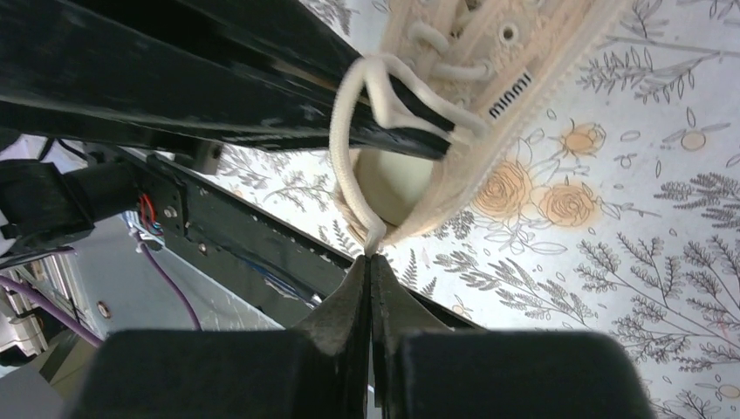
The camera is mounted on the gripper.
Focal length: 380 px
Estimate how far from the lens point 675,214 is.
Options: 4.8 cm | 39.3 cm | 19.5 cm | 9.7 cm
19.5 cm
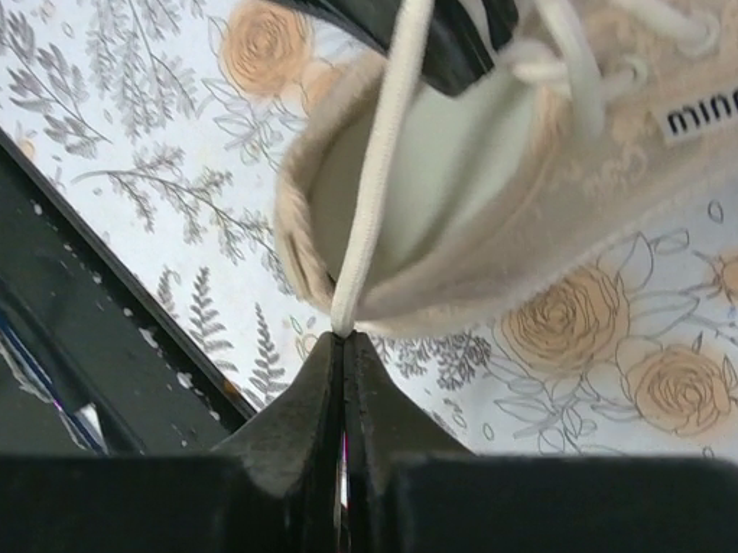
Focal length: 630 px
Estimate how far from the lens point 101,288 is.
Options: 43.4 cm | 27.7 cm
27.7 cm
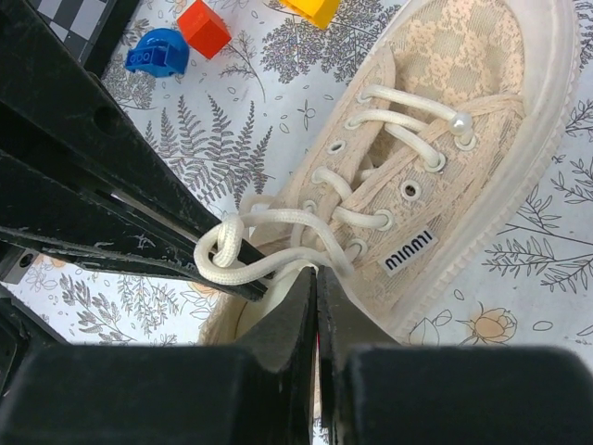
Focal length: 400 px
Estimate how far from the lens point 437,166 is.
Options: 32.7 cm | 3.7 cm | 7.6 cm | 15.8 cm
15.8 cm
